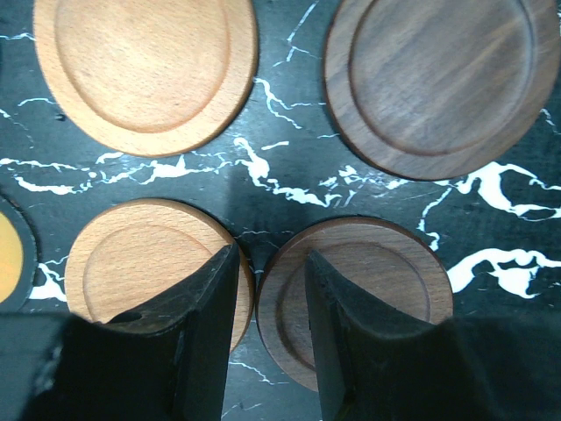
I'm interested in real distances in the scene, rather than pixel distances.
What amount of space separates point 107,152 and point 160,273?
0.06 m

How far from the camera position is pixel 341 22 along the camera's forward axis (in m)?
0.13

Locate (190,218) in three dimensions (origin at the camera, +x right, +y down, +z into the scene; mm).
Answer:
(-36, 3, 149)

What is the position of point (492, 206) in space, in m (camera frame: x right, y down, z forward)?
(0.095, -0.003, 0.149)

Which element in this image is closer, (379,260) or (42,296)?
(379,260)

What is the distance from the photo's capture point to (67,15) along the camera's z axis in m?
0.13

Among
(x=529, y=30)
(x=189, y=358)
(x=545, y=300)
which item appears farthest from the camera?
(x=545, y=300)

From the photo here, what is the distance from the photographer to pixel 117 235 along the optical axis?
0.502ft

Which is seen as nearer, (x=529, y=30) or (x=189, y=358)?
(x=189, y=358)

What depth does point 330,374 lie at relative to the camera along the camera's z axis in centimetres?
7.8

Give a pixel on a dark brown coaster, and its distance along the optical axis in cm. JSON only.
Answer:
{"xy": [386, 273], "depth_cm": 15.1}

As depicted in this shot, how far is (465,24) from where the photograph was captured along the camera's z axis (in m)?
0.13

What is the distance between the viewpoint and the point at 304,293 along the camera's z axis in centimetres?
15.5

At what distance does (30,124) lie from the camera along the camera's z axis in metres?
0.15

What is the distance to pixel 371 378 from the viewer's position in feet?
0.18

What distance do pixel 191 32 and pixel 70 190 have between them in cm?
8.9

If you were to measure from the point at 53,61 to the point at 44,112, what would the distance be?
24mm

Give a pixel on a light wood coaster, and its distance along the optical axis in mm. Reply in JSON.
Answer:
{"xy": [132, 258], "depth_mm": 156}

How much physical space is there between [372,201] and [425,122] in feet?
0.13
